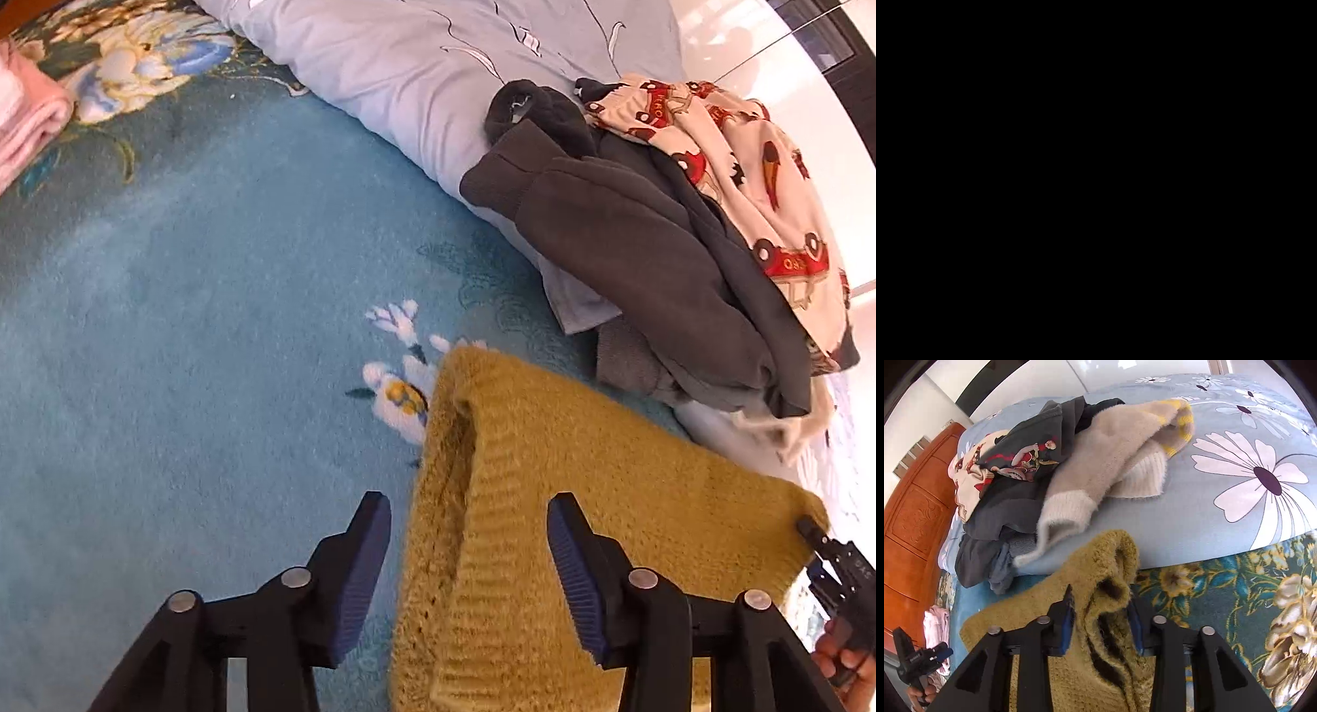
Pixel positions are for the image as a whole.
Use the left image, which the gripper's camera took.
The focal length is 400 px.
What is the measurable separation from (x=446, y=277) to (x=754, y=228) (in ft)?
0.802

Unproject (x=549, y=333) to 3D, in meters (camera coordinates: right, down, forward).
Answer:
(0.085, -0.018, 0.298)

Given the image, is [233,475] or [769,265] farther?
[769,265]

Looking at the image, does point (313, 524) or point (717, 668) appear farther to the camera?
point (313, 524)

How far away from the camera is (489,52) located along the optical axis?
1.072 ft

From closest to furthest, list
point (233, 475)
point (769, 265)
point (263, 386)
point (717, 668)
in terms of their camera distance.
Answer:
point (717, 668) → point (233, 475) → point (263, 386) → point (769, 265)

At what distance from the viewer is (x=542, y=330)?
0.973 feet

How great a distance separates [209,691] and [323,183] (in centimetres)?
28.0

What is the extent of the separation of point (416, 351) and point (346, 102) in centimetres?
20.9

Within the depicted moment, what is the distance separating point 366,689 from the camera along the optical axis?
15.8 cm

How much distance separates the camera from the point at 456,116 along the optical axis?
0.266m

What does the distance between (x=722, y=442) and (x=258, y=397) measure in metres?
0.401

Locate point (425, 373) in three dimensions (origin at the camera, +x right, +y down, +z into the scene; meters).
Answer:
(-0.007, 0.011, 0.244)

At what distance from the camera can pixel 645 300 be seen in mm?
229

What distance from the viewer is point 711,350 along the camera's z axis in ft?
0.762

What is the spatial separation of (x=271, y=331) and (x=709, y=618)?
0.225 meters

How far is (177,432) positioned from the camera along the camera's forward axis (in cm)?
16.9

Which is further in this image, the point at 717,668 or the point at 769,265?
the point at 769,265

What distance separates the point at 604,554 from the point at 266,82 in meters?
0.386

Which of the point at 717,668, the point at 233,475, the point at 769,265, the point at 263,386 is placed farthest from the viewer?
the point at 769,265

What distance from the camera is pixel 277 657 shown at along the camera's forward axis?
0.050m

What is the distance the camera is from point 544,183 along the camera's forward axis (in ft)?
0.720

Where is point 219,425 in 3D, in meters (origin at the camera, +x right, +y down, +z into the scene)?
(-0.112, 0.033, 0.181)
